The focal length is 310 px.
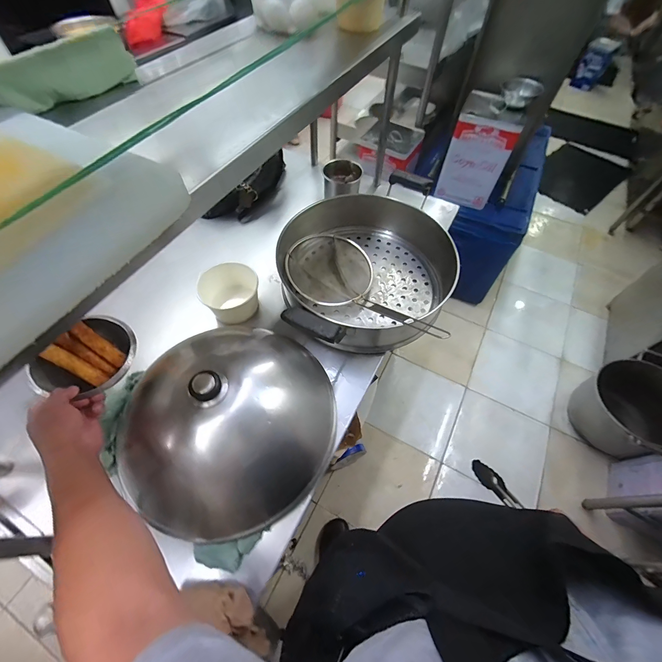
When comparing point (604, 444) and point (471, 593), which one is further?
point (604, 444)

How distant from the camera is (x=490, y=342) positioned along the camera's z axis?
70.78 inches

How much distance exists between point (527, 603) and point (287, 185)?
45.34 inches

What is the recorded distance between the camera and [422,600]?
0.785 ft

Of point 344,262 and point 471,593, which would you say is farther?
point 344,262

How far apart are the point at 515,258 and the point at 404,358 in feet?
3.674

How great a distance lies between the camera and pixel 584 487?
1.362 metres

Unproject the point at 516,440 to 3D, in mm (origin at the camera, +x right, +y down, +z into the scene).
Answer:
(894, 528, 1501)

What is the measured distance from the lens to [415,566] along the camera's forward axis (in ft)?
0.891

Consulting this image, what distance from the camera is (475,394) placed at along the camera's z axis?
1617 mm

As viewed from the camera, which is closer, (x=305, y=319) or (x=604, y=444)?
(x=305, y=319)

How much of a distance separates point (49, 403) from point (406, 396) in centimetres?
142.2

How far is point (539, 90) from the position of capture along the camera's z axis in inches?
46.30

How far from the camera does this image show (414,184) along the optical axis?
2.645ft

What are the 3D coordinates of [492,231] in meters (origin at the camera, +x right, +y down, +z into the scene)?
(0.791, -0.487, 1.521)

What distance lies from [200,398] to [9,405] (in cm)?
52.3

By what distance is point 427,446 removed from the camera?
59.18 inches

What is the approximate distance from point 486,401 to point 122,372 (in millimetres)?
1611

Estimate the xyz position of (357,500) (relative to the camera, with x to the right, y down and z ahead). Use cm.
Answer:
(11.7, 73.5, 134.8)

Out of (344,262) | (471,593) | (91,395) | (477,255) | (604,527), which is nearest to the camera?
(471,593)

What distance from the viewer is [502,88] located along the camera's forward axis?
4.152ft

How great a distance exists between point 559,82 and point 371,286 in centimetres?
111.3

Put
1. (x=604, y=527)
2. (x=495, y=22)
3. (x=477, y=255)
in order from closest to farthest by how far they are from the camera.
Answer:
(x=495, y=22) < (x=604, y=527) < (x=477, y=255)
